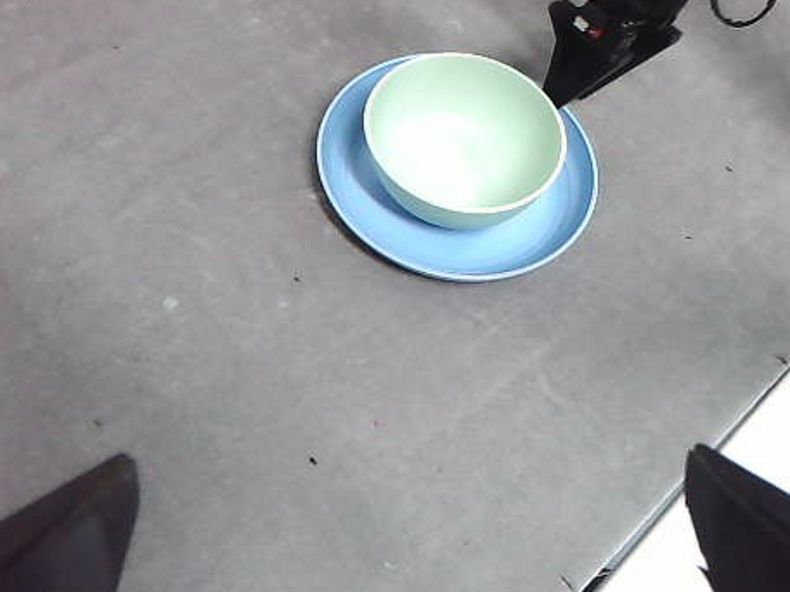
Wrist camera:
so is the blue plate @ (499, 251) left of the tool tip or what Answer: no
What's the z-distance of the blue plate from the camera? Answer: The camera's distance to the blue plate comes out to 53.7 cm.
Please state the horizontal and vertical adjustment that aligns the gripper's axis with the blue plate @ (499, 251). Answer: Go 5.7 cm to the right and 9.7 cm down.
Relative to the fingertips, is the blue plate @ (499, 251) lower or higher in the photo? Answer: In the photo, the blue plate @ (499, 251) appears higher than the fingertips.
